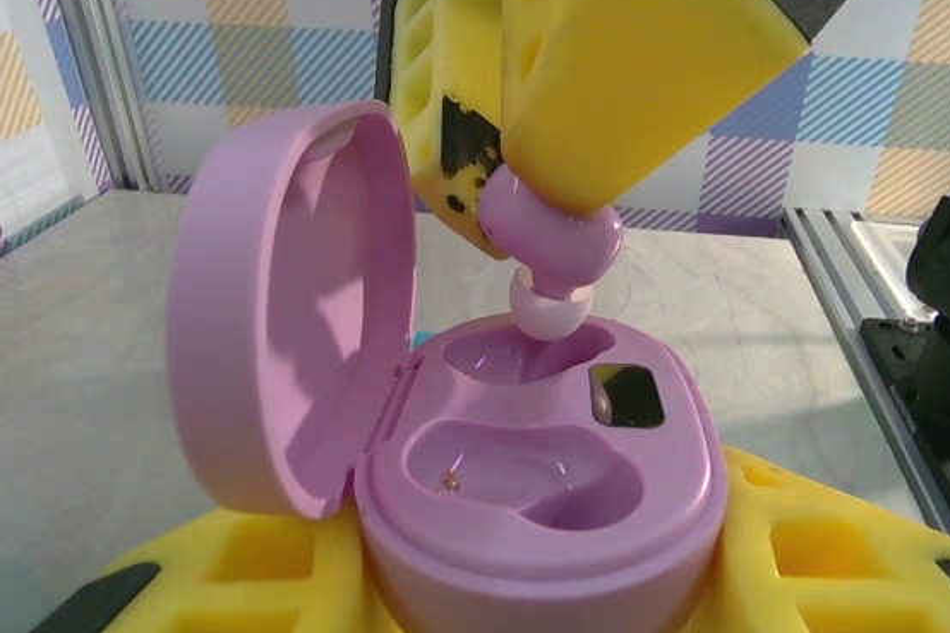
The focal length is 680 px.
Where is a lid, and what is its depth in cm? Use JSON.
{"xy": [292, 287], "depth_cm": 7.6}
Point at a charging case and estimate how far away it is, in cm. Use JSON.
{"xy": [535, 484], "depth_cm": 7.2}
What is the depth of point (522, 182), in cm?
8.8
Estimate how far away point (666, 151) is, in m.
0.085
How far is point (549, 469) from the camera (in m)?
0.074
